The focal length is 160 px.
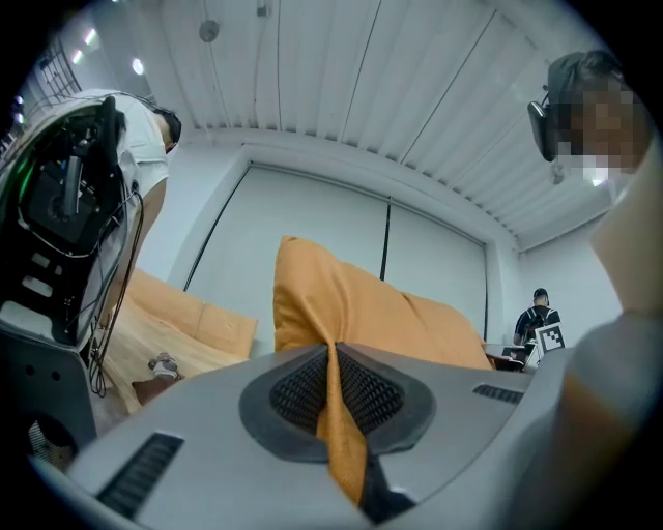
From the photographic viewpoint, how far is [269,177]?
1.578m

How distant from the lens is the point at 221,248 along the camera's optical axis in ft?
4.215

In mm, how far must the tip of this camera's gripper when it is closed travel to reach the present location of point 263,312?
1299

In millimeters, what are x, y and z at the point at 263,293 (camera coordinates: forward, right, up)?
(1256, -610, -212)

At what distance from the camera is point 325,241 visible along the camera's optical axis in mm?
1475

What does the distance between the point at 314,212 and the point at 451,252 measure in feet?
5.760

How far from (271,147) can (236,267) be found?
134.5cm

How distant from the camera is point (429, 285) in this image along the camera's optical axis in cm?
155.4

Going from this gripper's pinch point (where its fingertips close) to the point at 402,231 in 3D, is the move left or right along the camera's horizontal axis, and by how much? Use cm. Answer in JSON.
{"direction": "right", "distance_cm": 75.3}

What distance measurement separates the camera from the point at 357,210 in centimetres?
163.7

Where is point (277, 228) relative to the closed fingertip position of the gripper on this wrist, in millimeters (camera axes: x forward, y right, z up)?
(1321, -568, 444)

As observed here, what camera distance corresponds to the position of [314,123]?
131.3cm

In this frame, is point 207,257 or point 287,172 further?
point 287,172

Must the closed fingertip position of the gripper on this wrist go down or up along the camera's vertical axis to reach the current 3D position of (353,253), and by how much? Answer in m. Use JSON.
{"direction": "up", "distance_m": 0.204}

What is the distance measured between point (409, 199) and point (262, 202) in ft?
5.432

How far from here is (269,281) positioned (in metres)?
1.293

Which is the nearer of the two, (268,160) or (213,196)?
(213,196)

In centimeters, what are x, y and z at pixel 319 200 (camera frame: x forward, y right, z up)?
(159.3, -16.8, 73.5)

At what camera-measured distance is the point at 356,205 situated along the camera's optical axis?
65.06 inches

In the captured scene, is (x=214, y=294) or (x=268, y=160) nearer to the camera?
(x=214, y=294)

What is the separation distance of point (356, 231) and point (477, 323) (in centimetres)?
196.0

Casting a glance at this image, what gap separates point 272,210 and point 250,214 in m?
0.237

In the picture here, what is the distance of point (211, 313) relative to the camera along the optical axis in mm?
914

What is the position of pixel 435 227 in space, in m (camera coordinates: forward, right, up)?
(1.801, 1.304, 0.541)

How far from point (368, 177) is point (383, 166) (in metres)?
0.234
